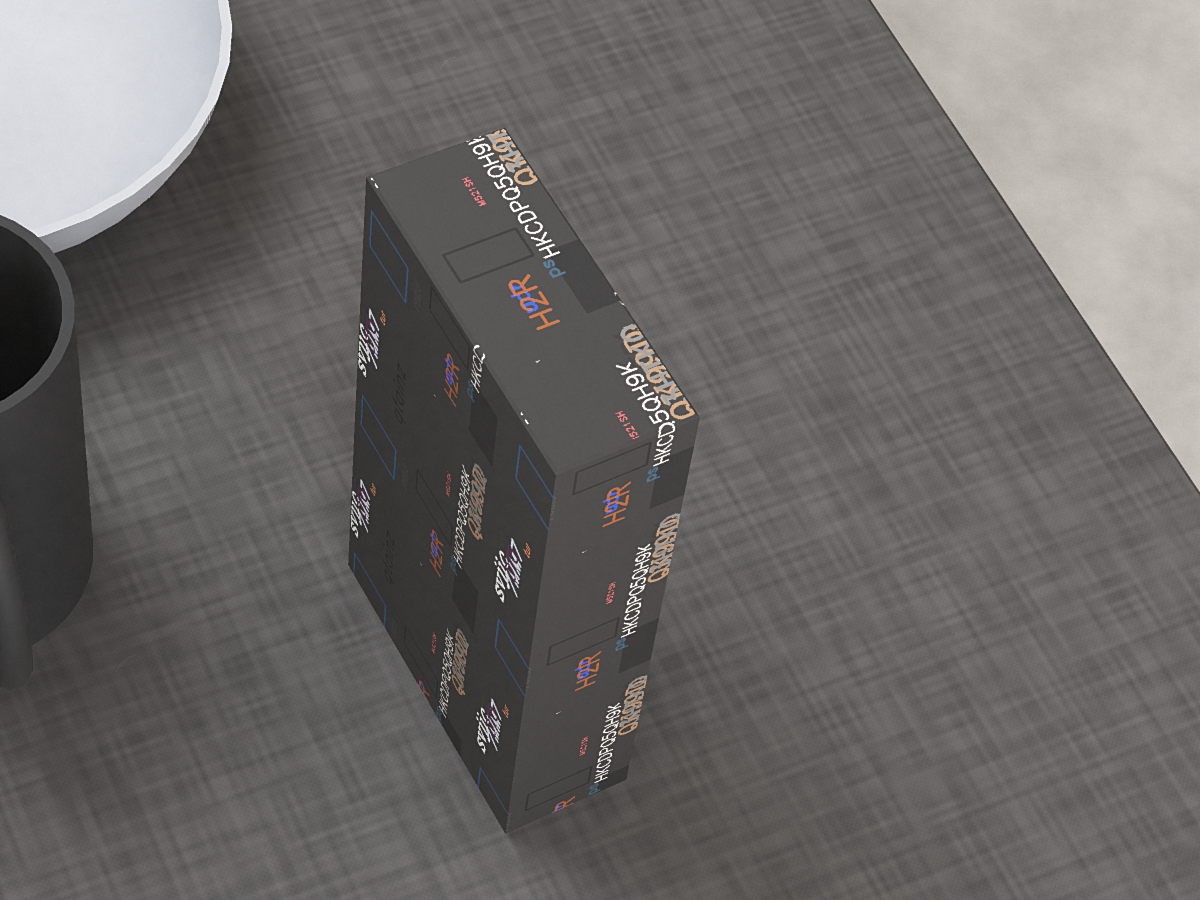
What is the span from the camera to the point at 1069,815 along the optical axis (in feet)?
2.737

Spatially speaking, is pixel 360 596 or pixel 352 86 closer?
pixel 360 596

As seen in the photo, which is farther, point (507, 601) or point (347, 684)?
point (347, 684)

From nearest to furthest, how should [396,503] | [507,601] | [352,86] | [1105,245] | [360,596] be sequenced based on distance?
[507,601], [396,503], [360,596], [352,86], [1105,245]

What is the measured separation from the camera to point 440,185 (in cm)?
72.1

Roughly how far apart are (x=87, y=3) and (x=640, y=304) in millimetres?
196

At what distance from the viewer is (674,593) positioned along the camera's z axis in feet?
2.832

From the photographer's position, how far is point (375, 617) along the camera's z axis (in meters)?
0.850

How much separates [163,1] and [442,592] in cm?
24.7

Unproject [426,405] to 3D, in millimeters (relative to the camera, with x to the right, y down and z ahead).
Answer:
(-42, -11, 743)

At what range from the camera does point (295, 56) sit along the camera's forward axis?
3.161 ft

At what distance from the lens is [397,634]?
83.8cm

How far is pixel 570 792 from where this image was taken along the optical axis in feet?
2.674

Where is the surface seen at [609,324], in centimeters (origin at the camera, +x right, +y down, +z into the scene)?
(0.2, -2.8, 70.2)

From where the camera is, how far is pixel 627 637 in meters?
0.760

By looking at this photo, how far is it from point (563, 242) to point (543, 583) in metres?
0.079

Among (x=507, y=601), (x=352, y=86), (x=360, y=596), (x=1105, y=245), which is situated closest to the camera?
(x=507, y=601)

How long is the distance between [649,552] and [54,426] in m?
0.156

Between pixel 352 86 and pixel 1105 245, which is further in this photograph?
pixel 1105 245

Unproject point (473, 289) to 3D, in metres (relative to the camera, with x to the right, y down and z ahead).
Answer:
(-0.029, -0.036, 0.704)

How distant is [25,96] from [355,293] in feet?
0.399

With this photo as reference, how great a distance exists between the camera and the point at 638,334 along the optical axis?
27.61 inches

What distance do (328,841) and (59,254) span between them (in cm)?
20.9
